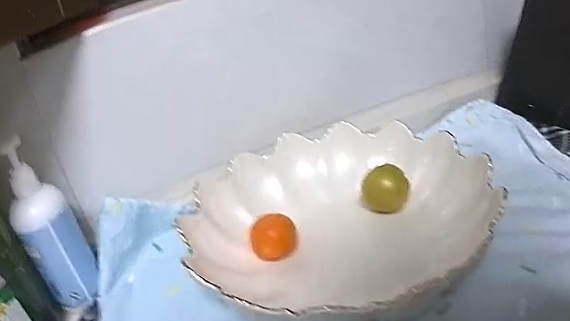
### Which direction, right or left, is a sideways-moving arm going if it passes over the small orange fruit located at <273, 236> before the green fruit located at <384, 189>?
right

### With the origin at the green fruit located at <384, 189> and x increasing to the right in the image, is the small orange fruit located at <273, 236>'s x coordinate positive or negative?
negative

